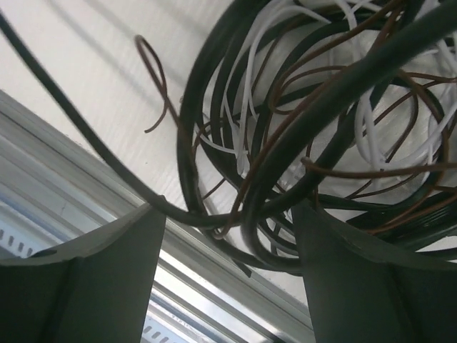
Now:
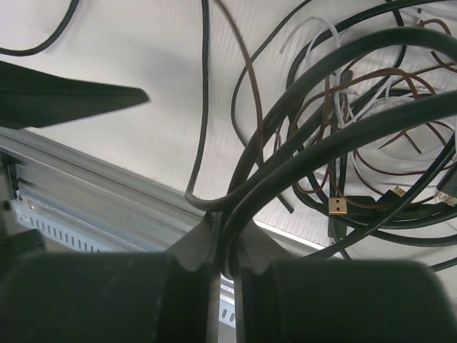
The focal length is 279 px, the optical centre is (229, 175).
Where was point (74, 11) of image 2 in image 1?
out of view
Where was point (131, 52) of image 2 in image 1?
out of view
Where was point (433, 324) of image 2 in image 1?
on the gripper
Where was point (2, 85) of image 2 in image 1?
moved
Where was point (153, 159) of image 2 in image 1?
[132, 148]
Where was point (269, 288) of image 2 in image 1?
on the gripper
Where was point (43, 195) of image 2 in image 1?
out of view
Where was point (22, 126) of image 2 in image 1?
moved
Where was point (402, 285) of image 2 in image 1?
on the gripper
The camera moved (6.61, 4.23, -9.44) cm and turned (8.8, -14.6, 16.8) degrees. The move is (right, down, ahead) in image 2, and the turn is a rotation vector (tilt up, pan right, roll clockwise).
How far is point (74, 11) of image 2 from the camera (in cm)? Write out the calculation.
In image 1: out of view, so can't triangulate
Depth ~ 26.7 cm
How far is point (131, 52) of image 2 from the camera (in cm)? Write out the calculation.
In image 1: out of view, so can't triangulate
Depth ~ 26.4 cm
